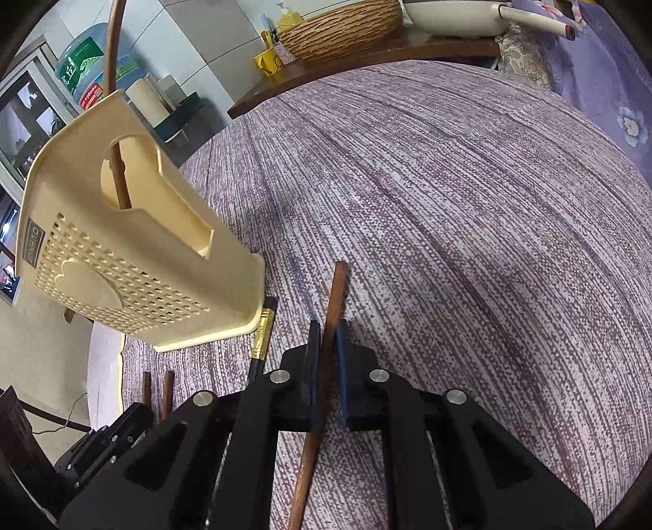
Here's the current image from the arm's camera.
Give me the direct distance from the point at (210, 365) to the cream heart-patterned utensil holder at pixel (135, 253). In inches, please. 4.0 inches
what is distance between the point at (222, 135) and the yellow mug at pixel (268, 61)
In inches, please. 22.0 inches
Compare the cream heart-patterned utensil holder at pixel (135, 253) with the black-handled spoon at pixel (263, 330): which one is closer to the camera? the cream heart-patterned utensil holder
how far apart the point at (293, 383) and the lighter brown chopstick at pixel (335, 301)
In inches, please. 2.6 inches
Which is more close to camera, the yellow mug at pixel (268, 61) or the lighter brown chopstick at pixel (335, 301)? the lighter brown chopstick
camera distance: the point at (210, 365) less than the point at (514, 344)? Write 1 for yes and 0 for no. 0
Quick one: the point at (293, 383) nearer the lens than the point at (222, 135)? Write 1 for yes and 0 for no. 1
